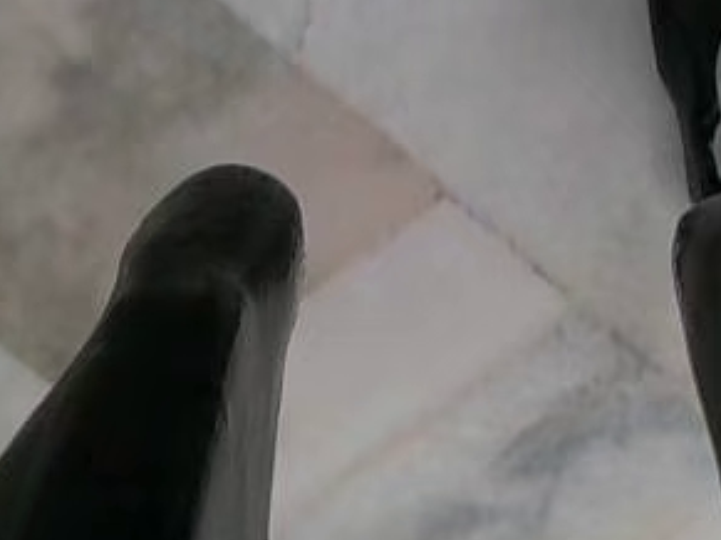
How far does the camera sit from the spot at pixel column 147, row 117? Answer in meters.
Around 0.672m.
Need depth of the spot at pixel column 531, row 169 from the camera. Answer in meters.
Around 0.639m.
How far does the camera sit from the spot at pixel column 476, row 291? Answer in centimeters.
Around 67.4cm.
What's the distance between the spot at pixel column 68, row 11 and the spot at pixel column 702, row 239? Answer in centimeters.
Around 62.3cm.
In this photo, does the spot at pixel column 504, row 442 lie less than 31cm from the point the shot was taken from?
No.
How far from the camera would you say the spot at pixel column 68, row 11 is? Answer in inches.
Around 25.8in.
